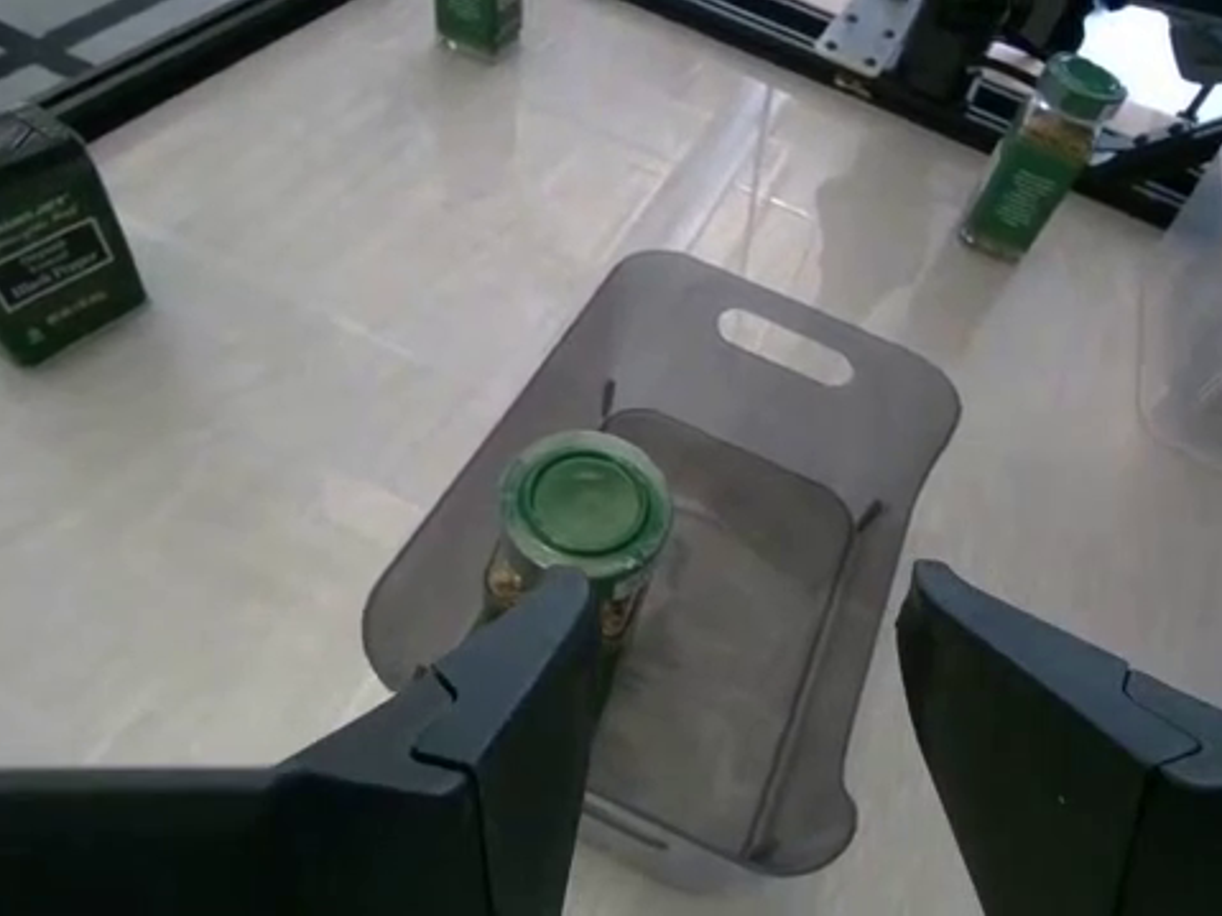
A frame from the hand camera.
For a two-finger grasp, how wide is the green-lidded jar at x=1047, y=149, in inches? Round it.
2 in
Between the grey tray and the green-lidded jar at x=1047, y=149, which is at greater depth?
the green-lidded jar
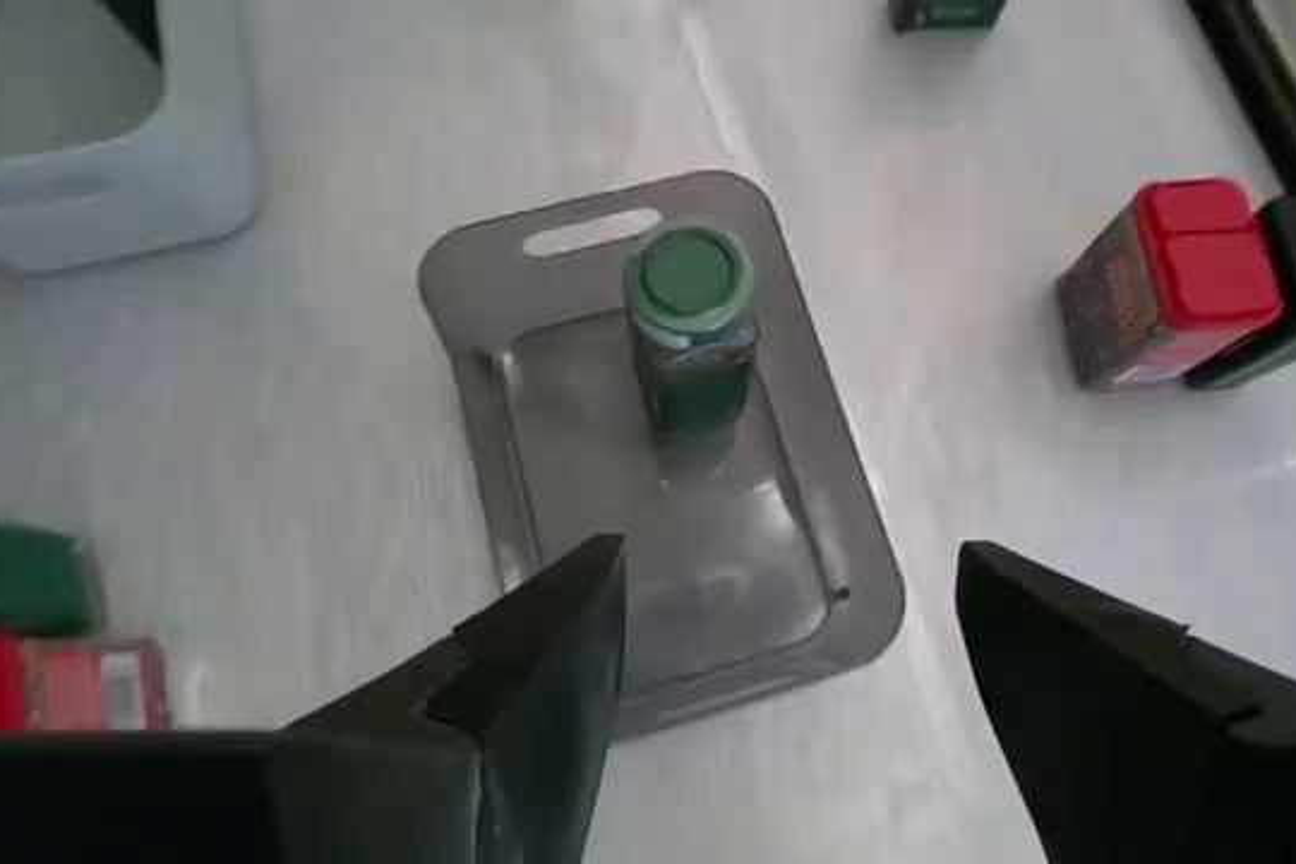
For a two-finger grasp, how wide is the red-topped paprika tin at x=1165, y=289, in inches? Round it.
3 in
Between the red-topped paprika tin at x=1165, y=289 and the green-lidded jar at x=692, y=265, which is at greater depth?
the red-topped paprika tin
